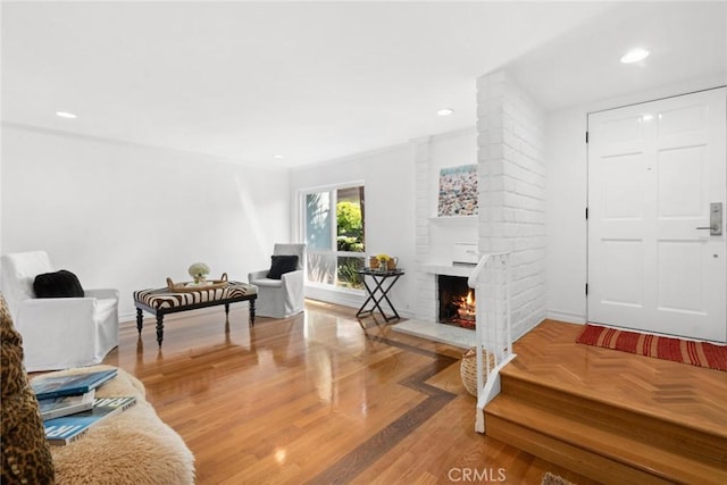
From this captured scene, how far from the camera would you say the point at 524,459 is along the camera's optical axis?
1.79 meters

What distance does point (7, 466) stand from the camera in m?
0.66

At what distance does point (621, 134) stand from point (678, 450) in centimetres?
251

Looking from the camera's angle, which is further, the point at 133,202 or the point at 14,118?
the point at 133,202

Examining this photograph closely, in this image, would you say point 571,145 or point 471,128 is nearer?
point 571,145

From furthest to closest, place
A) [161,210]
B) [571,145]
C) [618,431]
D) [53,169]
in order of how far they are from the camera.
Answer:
[161,210] → [53,169] → [571,145] → [618,431]

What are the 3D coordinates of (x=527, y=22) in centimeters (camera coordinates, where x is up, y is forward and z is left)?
(128, 198, -95)

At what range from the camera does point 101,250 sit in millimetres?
4242

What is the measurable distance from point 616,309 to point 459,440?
212 cm

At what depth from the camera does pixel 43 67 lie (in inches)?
96.3

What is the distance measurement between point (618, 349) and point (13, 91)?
5.25m

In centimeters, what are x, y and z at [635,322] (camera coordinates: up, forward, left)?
(-69, 297, -236)

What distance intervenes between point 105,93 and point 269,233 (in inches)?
134

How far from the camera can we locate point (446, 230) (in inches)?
167

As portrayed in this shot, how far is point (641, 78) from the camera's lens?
8.80 feet

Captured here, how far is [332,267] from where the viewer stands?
5.84 meters

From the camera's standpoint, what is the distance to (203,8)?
1.86 metres

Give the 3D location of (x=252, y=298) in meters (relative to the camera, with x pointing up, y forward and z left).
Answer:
(-0.69, 4.25, 1.38)

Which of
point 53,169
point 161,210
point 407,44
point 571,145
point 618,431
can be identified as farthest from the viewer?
point 161,210

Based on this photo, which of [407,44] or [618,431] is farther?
[407,44]

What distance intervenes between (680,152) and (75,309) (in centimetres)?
527

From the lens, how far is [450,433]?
6.55ft

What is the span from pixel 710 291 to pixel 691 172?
94cm
